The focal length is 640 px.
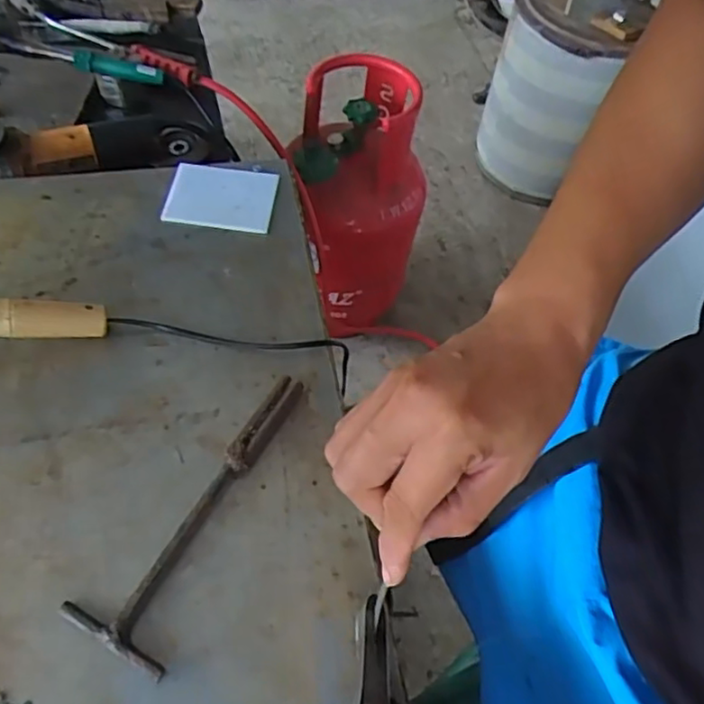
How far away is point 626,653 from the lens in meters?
0.382

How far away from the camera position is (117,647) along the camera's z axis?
15.48 inches

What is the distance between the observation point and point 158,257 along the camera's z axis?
0.579 meters

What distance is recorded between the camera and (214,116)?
1.060 metres

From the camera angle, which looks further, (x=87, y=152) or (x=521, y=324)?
(x=87, y=152)

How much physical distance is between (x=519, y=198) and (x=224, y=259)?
1371 millimetres

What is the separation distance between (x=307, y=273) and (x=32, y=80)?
700 mm

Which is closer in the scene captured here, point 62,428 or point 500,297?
point 500,297

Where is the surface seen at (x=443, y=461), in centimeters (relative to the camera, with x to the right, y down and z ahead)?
(4.0, 4.8, 28.5)

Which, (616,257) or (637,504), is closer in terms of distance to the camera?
(616,257)

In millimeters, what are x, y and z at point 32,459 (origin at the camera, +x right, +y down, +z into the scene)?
(-233, 78, 463)

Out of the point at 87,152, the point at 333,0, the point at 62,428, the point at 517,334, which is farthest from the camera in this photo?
the point at 333,0

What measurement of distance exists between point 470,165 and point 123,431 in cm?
166.8

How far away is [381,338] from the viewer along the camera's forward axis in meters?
1.492

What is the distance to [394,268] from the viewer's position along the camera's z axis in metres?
1.312

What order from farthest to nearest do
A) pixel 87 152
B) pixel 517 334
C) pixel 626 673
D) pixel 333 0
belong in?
pixel 333 0
pixel 87 152
pixel 626 673
pixel 517 334

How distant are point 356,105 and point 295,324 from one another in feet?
2.186

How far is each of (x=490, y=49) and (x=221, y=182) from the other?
1.995 metres

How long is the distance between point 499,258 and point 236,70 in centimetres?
105.0

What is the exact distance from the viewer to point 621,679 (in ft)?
1.224

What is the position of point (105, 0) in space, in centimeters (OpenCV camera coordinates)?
(-40.6, -57.8, 104.0)

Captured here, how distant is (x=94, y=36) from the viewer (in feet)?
3.347

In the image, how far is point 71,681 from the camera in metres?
0.387
